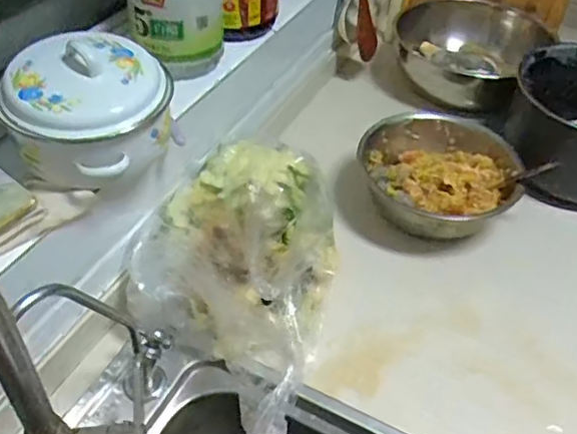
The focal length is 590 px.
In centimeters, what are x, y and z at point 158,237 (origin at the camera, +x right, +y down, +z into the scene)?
(-14.3, 2.2, 65.0)

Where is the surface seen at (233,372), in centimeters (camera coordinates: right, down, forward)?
(-5.8, 16.6, 63.3)

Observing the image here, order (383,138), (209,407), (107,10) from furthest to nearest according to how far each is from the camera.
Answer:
(383,138)
(107,10)
(209,407)

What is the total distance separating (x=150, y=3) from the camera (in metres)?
0.662

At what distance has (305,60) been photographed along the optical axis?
1117 mm

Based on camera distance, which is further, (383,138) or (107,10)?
(383,138)

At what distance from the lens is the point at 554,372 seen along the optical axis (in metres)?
0.673

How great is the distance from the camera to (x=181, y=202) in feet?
2.335

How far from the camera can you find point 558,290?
0.756 m

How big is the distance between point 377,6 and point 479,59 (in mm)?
303

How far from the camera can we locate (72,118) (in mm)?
525

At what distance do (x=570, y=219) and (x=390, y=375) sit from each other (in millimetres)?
373

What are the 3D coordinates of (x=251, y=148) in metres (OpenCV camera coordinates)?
(-0.046, -0.086, 0.746)

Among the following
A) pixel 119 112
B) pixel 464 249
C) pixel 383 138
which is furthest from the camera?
pixel 383 138

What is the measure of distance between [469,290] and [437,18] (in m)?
0.621

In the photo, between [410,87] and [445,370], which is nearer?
[445,370]

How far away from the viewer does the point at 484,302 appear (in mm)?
734

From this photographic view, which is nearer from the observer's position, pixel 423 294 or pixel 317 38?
pixel 423 294

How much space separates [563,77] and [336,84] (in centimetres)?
40.8

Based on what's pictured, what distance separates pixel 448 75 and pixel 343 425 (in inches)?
24.89

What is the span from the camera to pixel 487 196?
2.585ft

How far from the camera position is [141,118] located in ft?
1.828

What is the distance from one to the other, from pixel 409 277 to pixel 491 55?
1.838 ft
